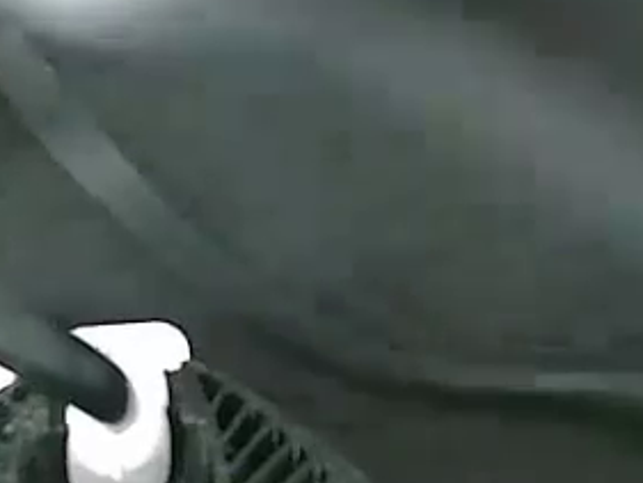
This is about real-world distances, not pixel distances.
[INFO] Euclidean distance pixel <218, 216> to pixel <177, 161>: 1.0 cm
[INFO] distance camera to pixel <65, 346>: 10.4 cm
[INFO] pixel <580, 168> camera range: 16.1 cm
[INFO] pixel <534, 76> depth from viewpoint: 16.2 cm
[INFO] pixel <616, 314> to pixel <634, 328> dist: 0.3 cm
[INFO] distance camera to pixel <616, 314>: 15.9 cm
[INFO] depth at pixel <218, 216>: 15.4 cm
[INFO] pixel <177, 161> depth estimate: 15.4 cm
